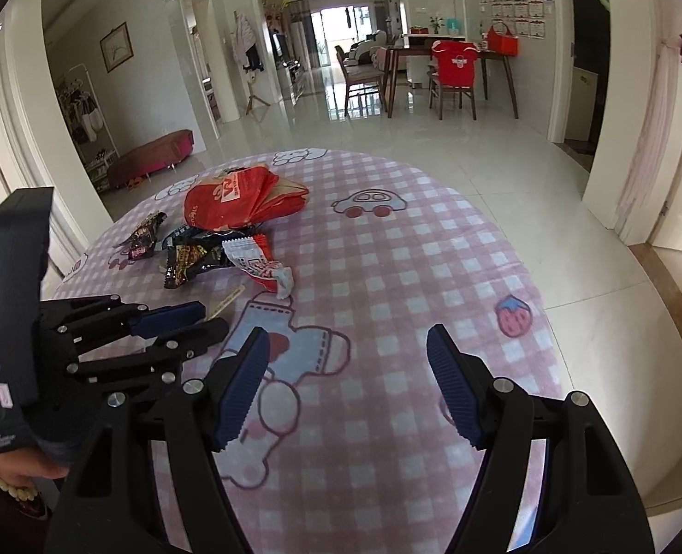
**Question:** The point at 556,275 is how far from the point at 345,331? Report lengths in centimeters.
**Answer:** 119.2 cm

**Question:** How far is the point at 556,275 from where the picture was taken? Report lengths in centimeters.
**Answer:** 94.6 cm

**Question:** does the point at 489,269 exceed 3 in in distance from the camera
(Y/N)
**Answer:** Y

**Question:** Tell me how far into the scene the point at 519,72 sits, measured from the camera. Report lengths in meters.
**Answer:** 1.849 m

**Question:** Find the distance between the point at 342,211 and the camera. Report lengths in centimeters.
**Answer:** 23.9 cm

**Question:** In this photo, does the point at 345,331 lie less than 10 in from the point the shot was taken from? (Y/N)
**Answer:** Y

